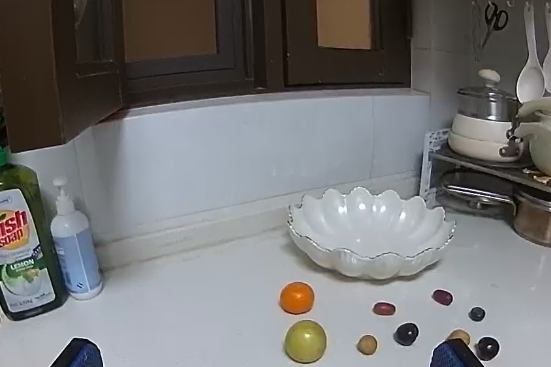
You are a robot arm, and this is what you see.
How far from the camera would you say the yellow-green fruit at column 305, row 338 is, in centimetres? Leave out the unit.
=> 43.1
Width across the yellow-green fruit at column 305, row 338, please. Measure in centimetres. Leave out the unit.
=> 4.7
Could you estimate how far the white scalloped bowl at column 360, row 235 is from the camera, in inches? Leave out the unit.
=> 28.5
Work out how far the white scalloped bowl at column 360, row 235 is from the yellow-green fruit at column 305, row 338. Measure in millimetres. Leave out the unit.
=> 337
